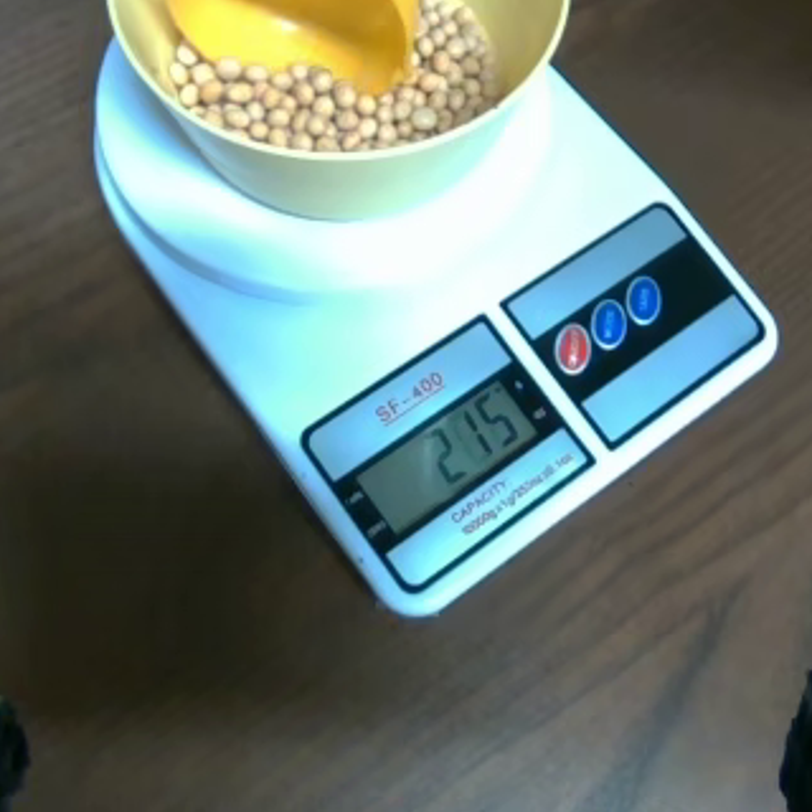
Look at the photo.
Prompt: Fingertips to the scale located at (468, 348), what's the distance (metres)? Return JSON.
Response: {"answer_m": 0.163}

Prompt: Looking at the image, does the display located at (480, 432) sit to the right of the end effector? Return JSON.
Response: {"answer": true}

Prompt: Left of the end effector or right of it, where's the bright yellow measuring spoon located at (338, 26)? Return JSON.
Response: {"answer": "left"}

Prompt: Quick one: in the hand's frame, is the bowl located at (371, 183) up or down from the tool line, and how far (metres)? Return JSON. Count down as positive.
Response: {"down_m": -0.039}

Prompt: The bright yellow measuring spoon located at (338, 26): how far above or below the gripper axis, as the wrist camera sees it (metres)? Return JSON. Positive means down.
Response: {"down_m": -0.076}

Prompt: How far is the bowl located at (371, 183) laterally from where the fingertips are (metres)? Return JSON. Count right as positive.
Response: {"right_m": -0.009}

